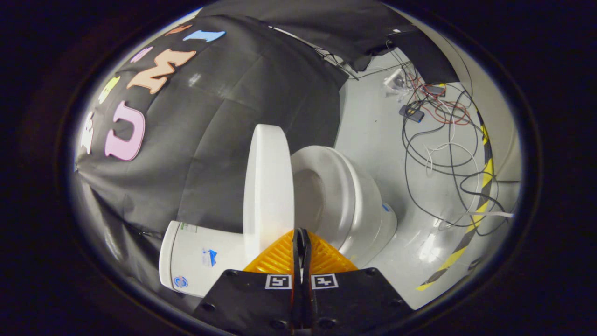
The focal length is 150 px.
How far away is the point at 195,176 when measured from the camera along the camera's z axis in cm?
54.6

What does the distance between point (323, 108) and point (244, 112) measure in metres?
0.440

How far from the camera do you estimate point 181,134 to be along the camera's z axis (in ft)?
1.540

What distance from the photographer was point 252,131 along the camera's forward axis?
2.039 feet

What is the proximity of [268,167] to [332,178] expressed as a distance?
0.107 metres

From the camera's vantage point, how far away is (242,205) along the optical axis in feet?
2.211

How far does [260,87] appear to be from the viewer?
58.5 centimetres

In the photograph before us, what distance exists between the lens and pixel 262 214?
5.13 inches

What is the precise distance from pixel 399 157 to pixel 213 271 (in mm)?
778

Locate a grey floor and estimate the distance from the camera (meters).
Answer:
(373, 130), 0.664 meters

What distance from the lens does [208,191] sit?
23.13 inches

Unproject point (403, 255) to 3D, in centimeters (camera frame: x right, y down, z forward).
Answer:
(33.3, 30.6, 35.3)

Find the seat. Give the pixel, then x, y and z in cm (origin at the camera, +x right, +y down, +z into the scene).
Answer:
(342, 186), at (5.4, 1.9, 20.2)

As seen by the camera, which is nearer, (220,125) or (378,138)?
(220,125)

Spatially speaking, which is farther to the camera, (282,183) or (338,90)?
(338,90)

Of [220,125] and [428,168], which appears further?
[220,125]

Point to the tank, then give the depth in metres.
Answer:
(200, 259), 0.293 metres

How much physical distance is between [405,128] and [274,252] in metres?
0.711

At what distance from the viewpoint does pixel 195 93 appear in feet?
1.467

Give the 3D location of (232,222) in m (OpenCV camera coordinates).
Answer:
(-0.345, 0.271, 0.663)
